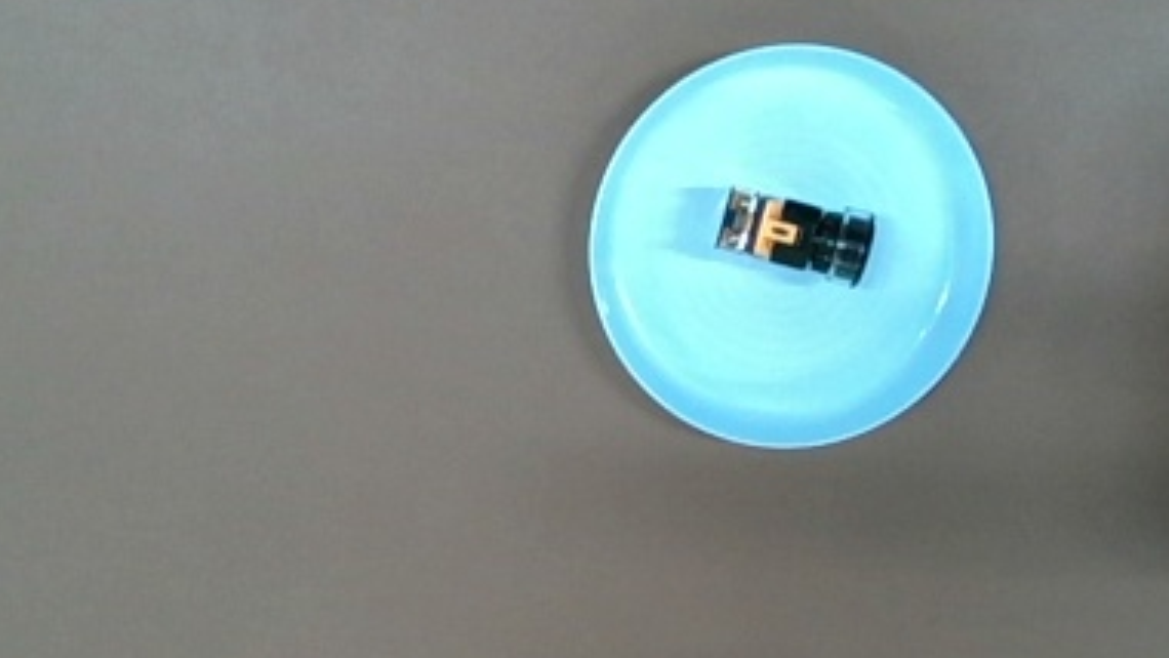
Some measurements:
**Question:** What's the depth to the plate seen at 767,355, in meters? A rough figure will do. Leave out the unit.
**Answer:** 0.57

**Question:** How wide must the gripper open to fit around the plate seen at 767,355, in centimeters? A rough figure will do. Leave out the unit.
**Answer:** 19

